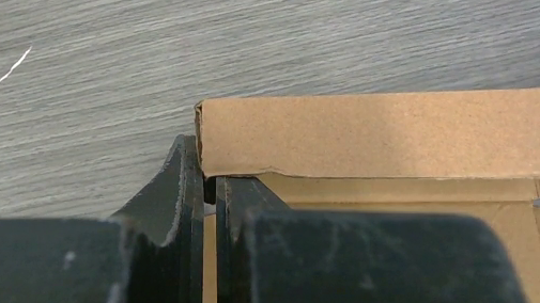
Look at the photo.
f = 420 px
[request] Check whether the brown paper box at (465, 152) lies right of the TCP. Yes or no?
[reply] yes
